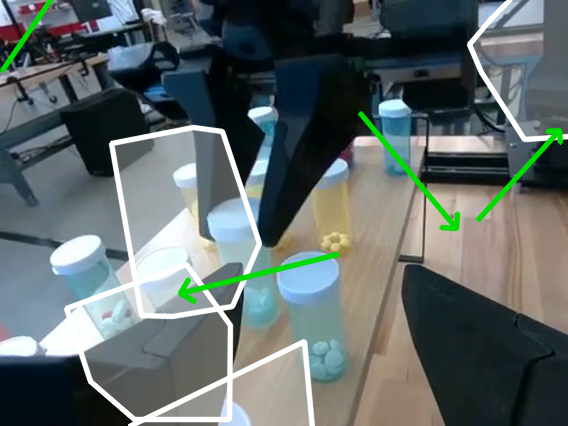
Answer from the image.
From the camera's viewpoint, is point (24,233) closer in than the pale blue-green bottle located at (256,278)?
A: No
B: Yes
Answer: A
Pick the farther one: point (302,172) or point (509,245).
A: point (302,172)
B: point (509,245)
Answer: B
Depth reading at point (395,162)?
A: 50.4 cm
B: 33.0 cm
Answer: B
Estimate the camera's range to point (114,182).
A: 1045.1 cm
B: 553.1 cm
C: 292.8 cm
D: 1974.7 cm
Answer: C
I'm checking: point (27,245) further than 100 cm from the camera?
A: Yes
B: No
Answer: A
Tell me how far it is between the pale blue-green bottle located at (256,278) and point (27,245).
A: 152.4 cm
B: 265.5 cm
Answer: B
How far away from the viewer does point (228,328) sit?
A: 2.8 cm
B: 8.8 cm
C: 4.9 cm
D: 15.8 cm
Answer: B
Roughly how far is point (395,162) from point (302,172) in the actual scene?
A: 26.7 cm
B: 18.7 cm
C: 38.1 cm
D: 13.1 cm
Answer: B
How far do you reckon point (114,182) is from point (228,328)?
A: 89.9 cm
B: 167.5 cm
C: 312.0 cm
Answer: C
